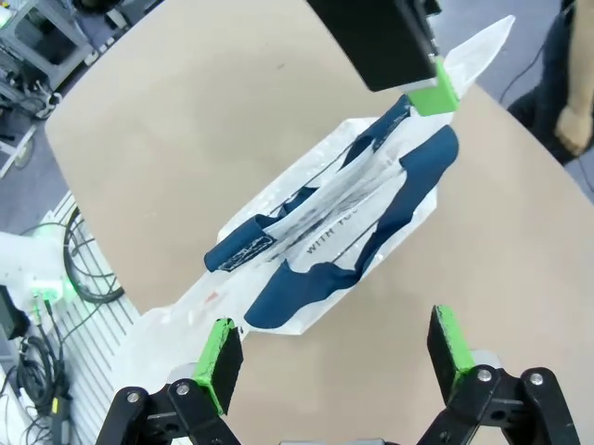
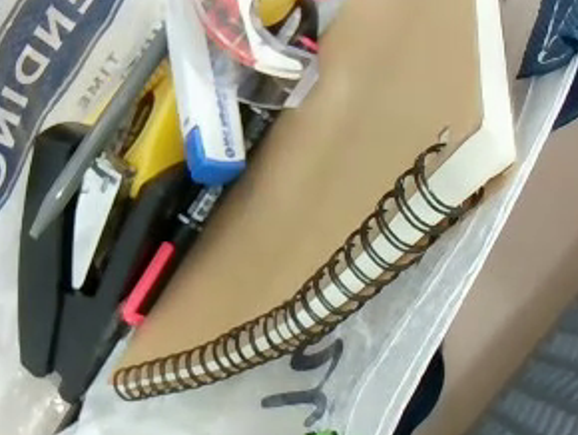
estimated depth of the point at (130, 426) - 24.2 centimetres
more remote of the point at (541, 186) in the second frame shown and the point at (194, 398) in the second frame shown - the point at (541, 186) in the second frame shown
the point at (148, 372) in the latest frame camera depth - 23.9 centimetres
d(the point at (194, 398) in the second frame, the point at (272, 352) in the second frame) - 5.4 centimetres
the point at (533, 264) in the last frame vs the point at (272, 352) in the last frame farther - the point at (533, 264) in the last frame
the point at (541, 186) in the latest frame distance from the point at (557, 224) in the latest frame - 2.1 centimetres
